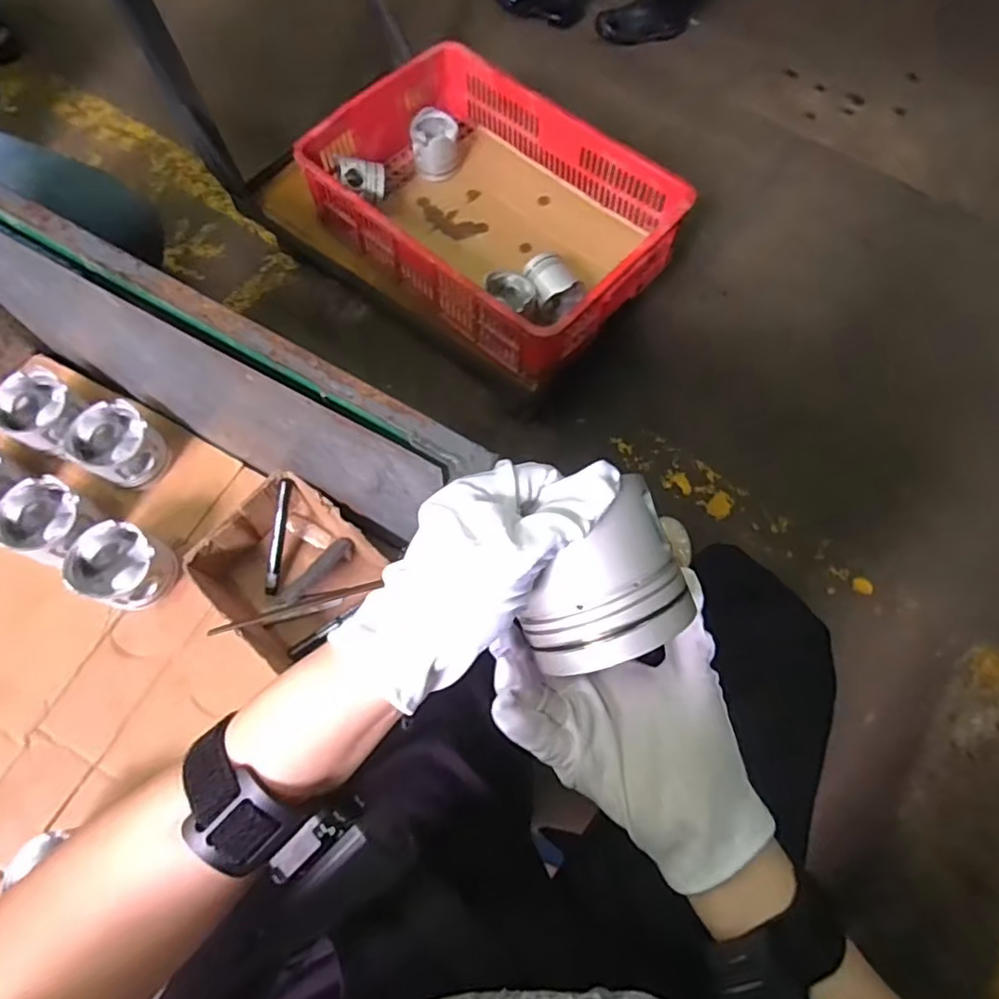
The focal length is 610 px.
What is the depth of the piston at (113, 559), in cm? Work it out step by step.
Endpoints: (76, 539), (163, 596)
Physical size ≈ 12.7 cm
Size in the image = √((163 - 76)² + (596 - 539)²) = 104 px
Depth = focal length × physical size / size in the image = 610 × 12.7 / 104 = 74.5 cm
